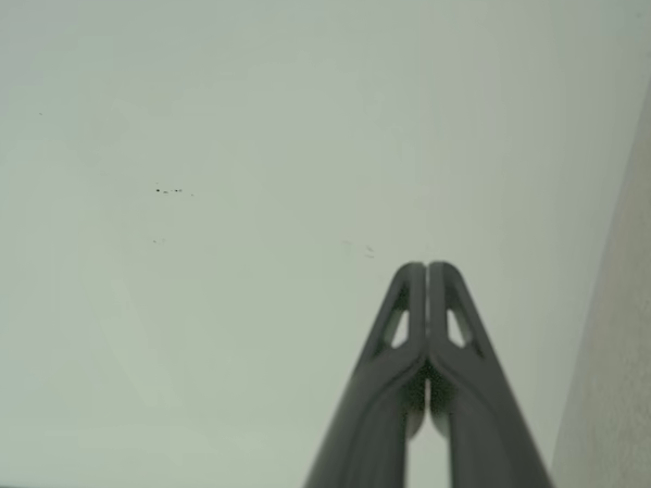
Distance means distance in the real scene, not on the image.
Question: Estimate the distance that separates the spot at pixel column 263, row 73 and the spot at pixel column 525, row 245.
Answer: ~36.8 centimetres

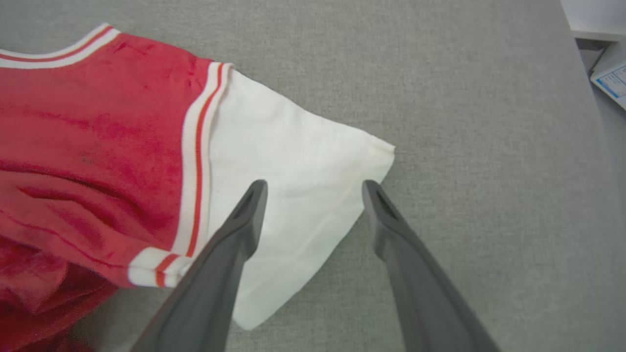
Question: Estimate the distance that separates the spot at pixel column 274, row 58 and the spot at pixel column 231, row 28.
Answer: ~4.2 centimetres

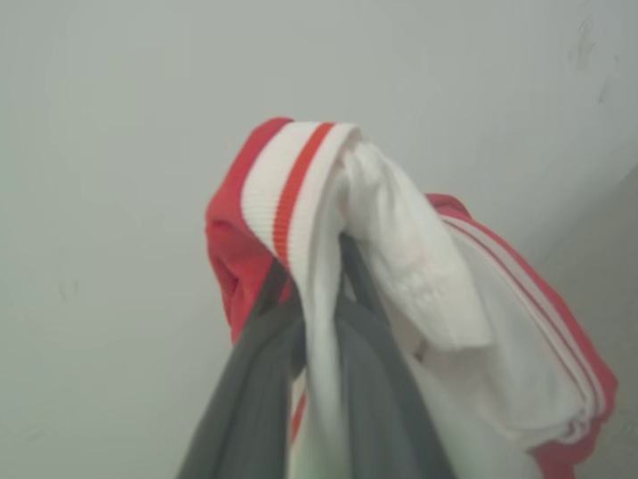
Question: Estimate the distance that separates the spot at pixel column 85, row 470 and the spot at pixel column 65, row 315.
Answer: ~15.7 centimetres

